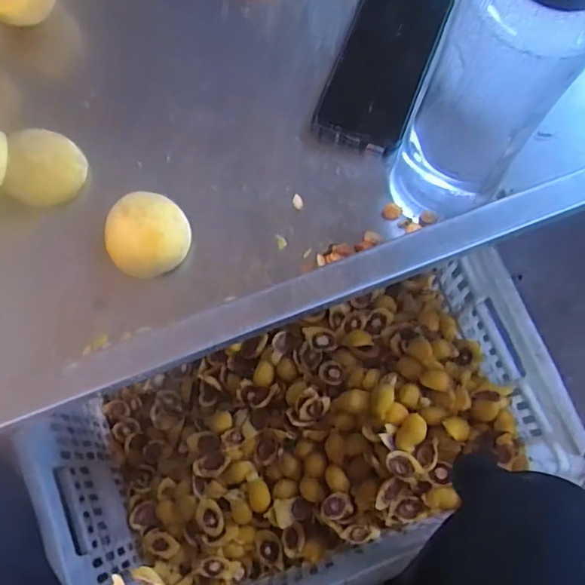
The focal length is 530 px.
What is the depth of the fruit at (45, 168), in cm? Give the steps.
Endpoints: (6, 168), (88, 168)
True size ≈ 6.6 cm
Size in pixels = 88 - 6 = 82 px
Distance = focal length * true size / size in pixels = 530 * 6.6 / 82 = 42.7 cm
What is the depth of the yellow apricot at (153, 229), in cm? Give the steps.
Endpoints: (103, 234), (192, 234)
True size ≈ 7.0 cm
Size in pixels = 192 - 103 = 89 px
Distance = focal length * true size / size in pixels = 530 * 7.0 / 89 = 41.7 cm
